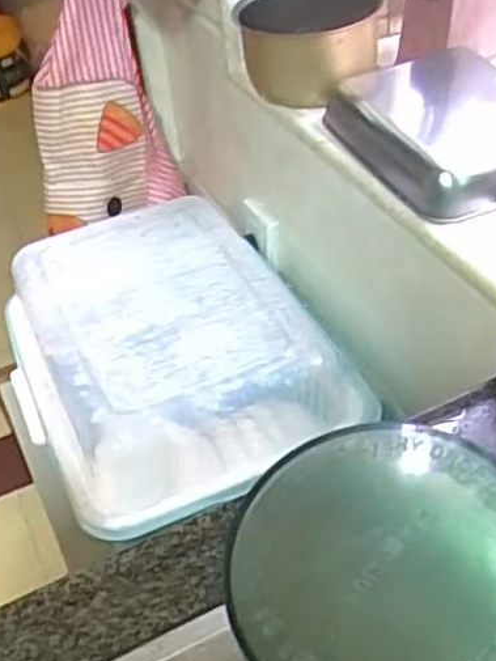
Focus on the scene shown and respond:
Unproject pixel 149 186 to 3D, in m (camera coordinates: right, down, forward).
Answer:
(-0.154, -0.225, 1.248)

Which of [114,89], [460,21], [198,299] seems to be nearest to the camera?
[198,299]

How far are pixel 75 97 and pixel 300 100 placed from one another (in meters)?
0.364

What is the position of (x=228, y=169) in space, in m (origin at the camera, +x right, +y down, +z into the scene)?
(-0.031, -0.256, 1.260)

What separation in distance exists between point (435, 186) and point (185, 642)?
451 mm

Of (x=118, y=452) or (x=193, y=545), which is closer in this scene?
(x=193, y=545)

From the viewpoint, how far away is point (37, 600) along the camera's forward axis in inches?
21.18

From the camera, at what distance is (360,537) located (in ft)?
0.460

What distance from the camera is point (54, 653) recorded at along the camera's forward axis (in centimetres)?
51.0

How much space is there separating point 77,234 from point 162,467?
1.154ft

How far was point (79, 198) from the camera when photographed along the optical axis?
122.8 centimetres

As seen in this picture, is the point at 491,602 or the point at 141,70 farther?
the point at 141,70

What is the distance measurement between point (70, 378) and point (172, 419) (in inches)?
4.61

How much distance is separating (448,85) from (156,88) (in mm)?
505

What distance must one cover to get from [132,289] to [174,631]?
45.2 centimetres

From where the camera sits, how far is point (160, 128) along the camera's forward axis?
1286 mm

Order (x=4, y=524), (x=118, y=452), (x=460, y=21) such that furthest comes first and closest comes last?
(x=4, y=524) → (x=460, y=21) → (x=118, y=452)

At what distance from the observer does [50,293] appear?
91.6 cm

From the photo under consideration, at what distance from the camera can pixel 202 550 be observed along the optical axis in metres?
0.556

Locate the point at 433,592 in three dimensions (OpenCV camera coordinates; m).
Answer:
(0.032, 0.045, 0.134)

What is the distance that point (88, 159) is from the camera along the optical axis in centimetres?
121.5

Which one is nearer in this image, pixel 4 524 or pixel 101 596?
pixel 101 596

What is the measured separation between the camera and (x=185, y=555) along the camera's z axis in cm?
55.5
